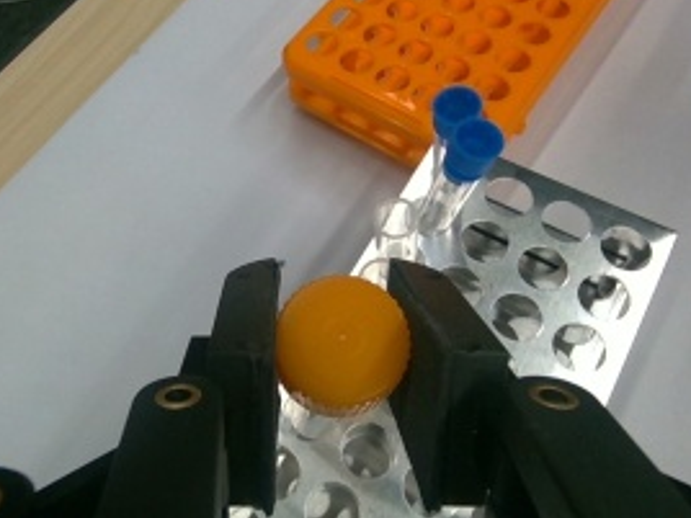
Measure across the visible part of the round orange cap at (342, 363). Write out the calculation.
Real size ≈ 2.2 cm
Edge pixels: (342, 277), (342, 411)
Size in pixels = 411 − 277 = 134 px
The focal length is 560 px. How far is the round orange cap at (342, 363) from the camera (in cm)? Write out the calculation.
Distance from the camera = focal length × real size ÷ size in pixels = 560 × 2.2 ÷ 134 = 9.2 cm
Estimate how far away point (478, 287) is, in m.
0.212
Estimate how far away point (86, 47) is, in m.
0.415
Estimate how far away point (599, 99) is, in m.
0.330
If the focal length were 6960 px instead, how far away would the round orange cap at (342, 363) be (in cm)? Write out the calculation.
Distance from the camera = focal length × real size ÷ size in pixels = 6960 × 2.2 ÷ 134 = 114.3 cm
